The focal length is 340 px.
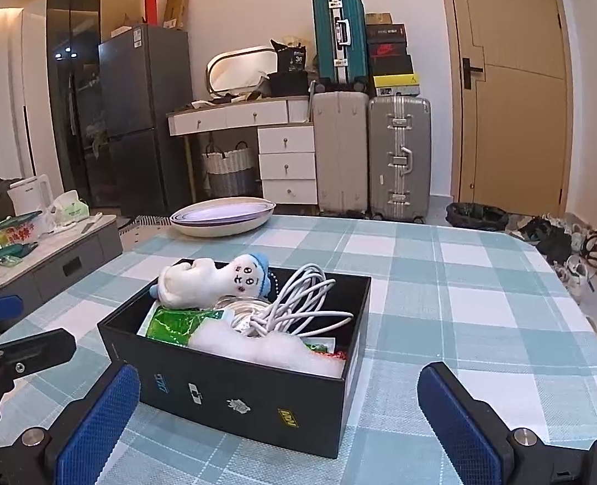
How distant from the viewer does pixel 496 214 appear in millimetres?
1297

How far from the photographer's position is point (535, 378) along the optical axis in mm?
251

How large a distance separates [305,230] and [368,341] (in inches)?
13.46

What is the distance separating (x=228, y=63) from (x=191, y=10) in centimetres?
67.4

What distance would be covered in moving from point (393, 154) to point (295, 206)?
772 mm

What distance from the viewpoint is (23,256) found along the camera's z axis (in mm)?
912

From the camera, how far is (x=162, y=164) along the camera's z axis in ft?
7.912

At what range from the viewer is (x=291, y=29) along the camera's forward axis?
2194mm

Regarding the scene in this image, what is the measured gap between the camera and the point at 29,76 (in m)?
2.514

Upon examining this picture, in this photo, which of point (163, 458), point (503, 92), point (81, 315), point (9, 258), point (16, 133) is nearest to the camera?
point (163, 458)

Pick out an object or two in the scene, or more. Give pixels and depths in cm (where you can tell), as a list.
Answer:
- black box (241,397): 20.3 cm
- green packet (175,325): 24.6 cm
- blue cap (262,264): 29.9 cm
- coiled white cable (296,303)

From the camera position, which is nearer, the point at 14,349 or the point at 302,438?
the point at 14,349

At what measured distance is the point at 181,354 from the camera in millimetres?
204

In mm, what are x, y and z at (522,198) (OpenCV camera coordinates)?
(1730, -377, 2200)

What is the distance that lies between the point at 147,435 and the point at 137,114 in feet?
8.684

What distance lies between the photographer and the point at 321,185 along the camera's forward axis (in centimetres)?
219.5

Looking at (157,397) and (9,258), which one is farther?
(9,258)

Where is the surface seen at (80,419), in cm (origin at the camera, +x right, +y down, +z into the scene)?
(-5.4, 4.3, 6.3)
